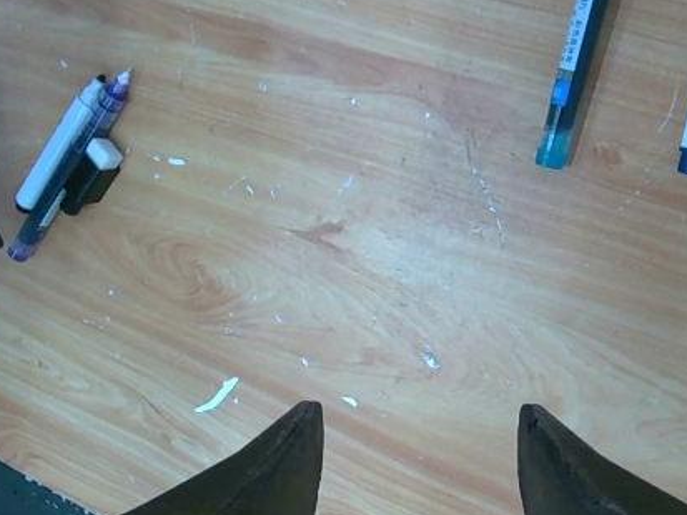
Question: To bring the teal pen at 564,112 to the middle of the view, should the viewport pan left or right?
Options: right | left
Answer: right

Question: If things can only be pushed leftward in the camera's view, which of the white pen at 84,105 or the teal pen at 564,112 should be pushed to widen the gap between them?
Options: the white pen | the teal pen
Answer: the white pen

